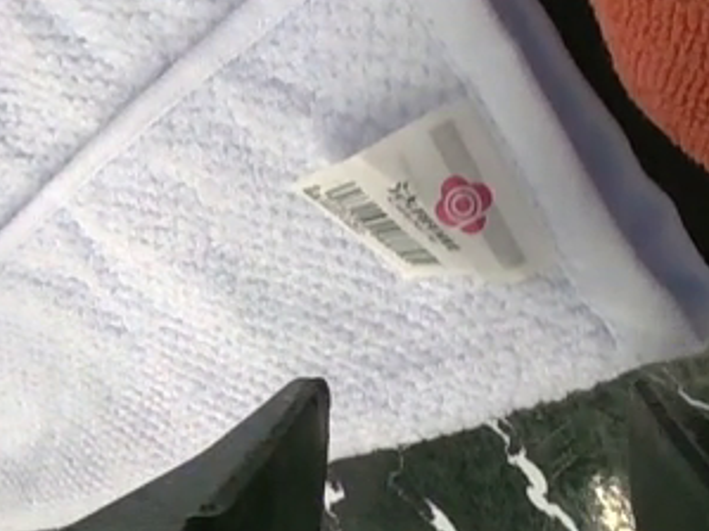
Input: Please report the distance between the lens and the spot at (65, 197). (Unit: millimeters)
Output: 252 millimeters.
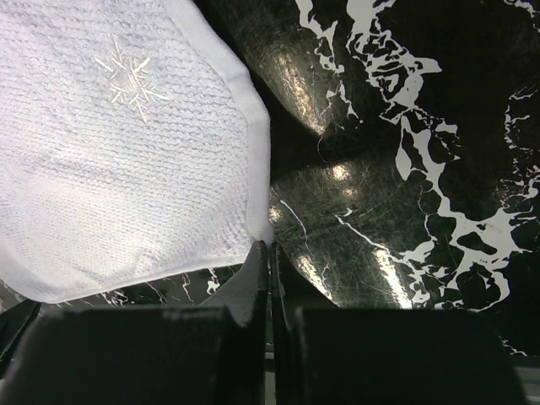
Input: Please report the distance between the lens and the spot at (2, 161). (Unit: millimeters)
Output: 266 millimeters.
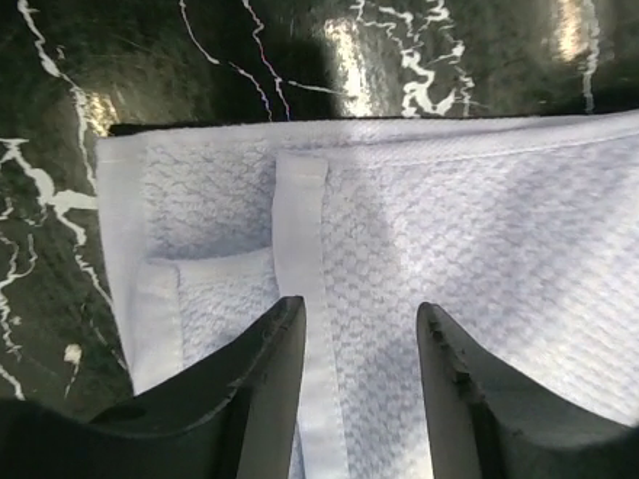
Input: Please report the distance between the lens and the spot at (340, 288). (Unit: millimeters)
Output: 165 millimeters.
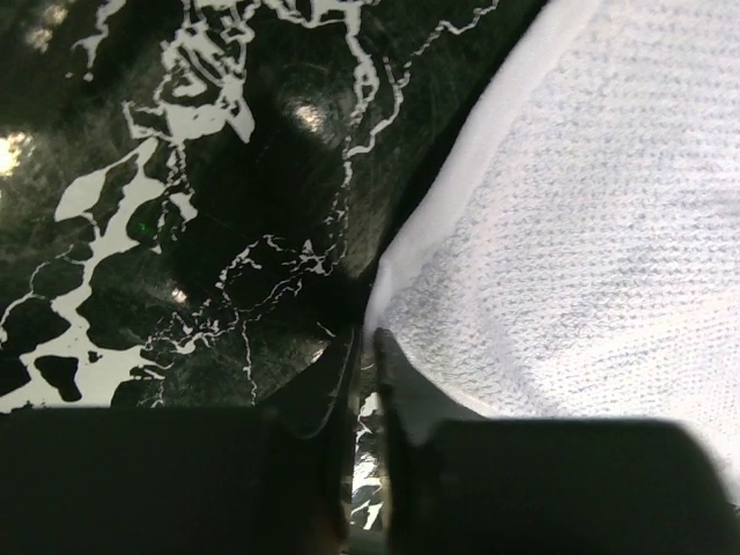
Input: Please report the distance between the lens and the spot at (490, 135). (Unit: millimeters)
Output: 133 millimeters.
